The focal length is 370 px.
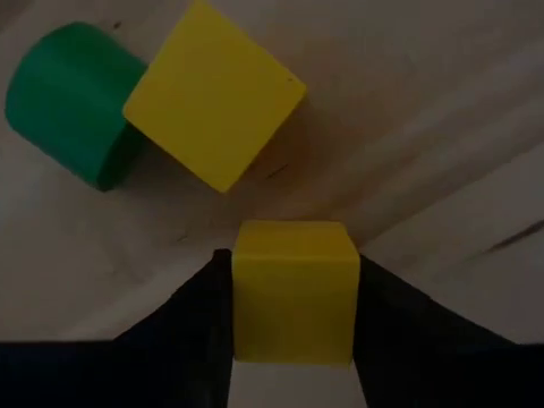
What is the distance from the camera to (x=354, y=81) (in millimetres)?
96

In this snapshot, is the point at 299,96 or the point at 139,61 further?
the point at 139,61

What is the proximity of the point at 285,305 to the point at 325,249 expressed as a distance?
1.6cm

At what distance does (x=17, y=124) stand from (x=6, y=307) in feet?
0.239

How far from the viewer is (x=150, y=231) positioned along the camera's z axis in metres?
0.110

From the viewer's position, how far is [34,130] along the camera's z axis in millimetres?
83

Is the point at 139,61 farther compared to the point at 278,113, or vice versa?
the point at 139,61

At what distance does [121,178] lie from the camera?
103mm

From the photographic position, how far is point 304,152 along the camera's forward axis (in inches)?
3.99

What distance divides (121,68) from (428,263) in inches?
3.80

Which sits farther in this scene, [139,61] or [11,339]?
[11,339]

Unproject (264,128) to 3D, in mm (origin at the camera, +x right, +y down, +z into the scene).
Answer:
(-1, -14, 70)

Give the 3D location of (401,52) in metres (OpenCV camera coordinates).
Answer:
(0.032, -0.038, 0.093)

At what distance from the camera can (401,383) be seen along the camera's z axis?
6.9cm

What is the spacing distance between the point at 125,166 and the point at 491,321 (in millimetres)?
115

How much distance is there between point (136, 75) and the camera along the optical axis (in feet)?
0.279

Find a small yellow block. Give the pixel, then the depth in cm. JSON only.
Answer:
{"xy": [294, 288], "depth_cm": 8.4}

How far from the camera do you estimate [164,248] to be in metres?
0.111
